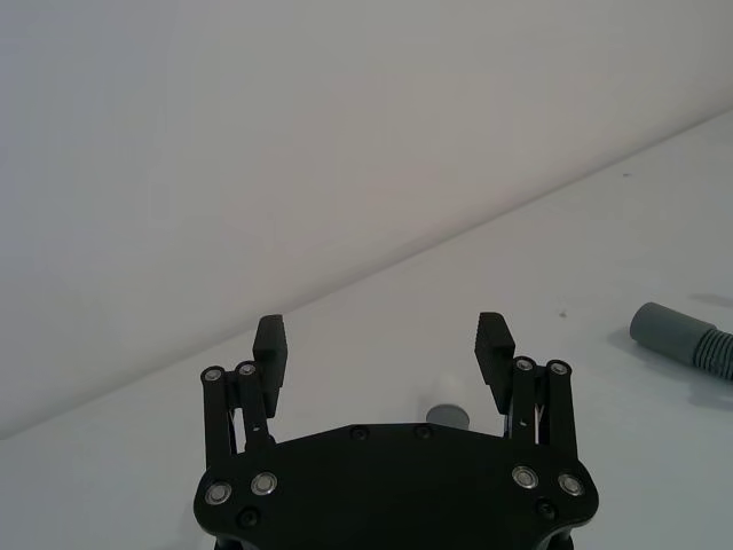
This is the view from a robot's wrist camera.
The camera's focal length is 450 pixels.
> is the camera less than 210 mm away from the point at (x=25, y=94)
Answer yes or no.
No.
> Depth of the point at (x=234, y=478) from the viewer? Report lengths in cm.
9.9 cm.
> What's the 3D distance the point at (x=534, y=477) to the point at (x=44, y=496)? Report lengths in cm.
31.6 cm.
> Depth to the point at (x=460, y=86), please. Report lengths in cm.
43.7 cm.
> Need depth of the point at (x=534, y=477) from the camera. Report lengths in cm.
9.7 cm.
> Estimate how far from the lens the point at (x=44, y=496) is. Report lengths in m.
0.281 m.
